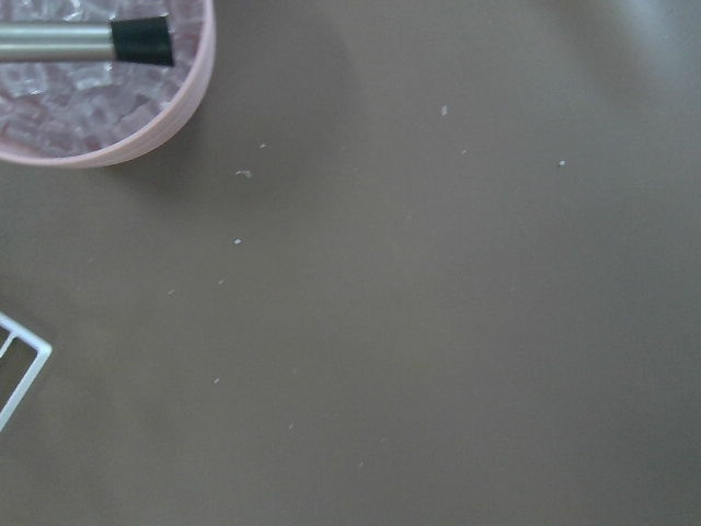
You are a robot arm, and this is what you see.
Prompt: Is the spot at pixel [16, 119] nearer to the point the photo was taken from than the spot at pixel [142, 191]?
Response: yes

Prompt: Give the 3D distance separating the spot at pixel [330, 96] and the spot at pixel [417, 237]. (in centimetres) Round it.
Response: That's roughly 13 centimeters.

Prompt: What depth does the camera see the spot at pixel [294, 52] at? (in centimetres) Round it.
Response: Maybe 41 centimeters.

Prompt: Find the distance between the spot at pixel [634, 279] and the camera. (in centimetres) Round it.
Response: About 40 centimeters.

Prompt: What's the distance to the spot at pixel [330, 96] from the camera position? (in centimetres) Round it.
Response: Roughly 41 centimeters from the viewpoint.

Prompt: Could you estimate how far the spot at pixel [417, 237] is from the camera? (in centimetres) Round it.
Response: Its depth is about 40 centimeters.

